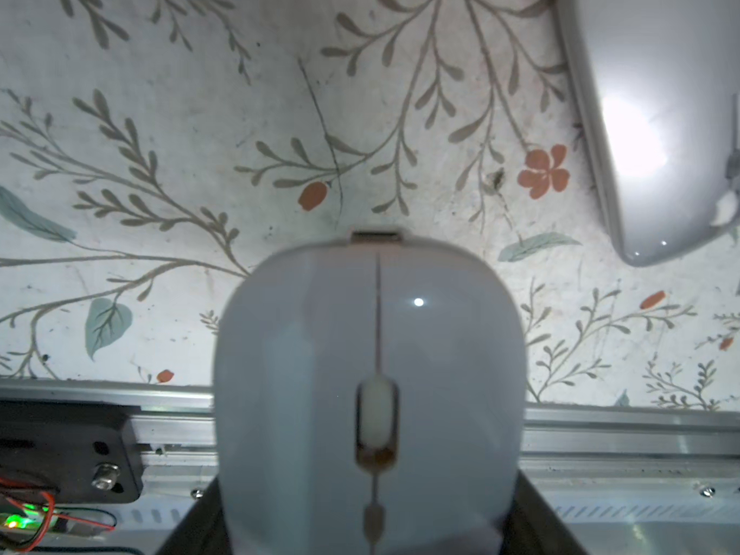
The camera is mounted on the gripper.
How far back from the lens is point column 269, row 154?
Approximately 11.0 cm.
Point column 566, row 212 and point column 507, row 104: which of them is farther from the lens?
Point column 566, row 212.
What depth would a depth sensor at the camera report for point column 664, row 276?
Approximately 15.4 cm.
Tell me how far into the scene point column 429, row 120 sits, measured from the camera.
Approximately 10.8 cm.
